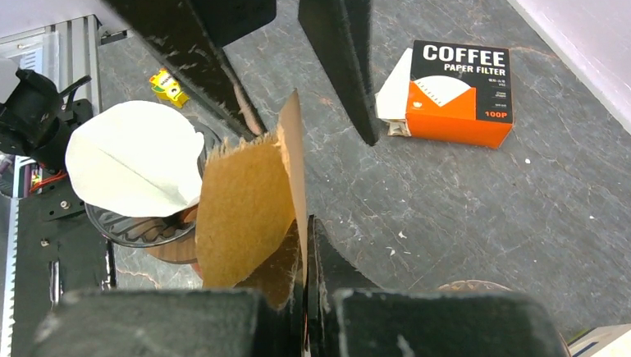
Looking at this photo, is pixel (171, 270) or pixel (59, 80) farther from where the picture was taken?
Options: pixel (171, 270) | pixel (59, 80)
Answer: pixel (59, 80)
I'm wondering how far pixel (273, 259) is from pixel (171, 270).
Options: 79.0 cm | 18.6 cm | 38.3 cm | 9.0 cm
Answer: 38.3 cm
What's the distance to pixel (569, 108) from the camera position?
Options: 93.2 cm | 27.7 cm | 50.8 cm
Answer: 50.8 cm
